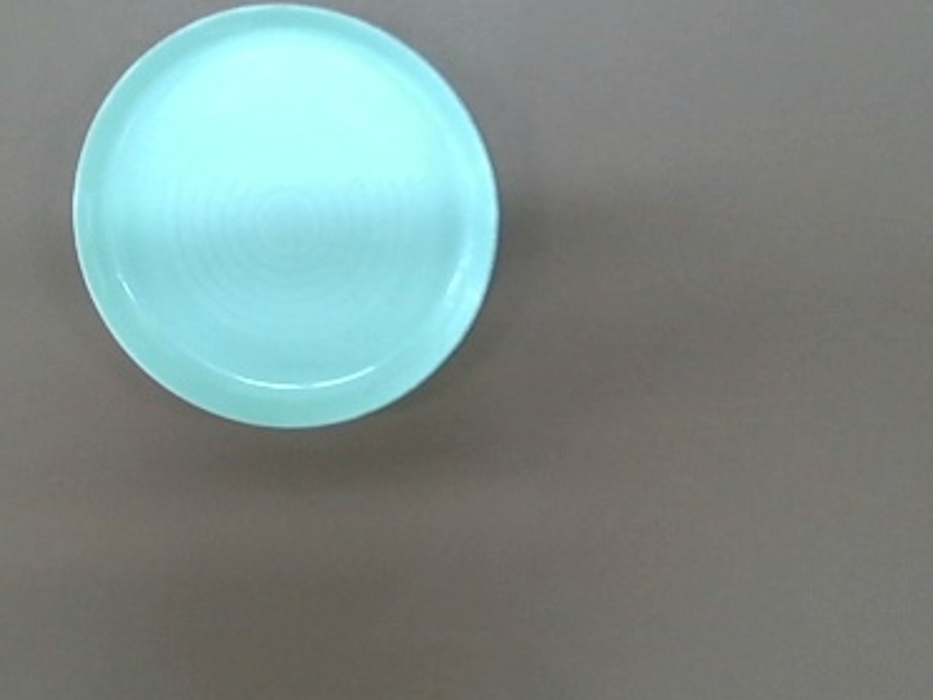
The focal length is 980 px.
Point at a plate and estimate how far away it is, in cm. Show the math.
Position in the image: (289, 191)
Opposite edges: (73, 215), (497, 215)
Size in the image = 497 - 73 = 424 px
Real size ~ 18.5 cm
Depth = focal length * real size / size in the image = 980 * 18.5 / 424 = 42.8 cm
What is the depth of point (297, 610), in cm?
50.3
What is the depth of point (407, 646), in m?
0.508
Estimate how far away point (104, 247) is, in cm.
43.4
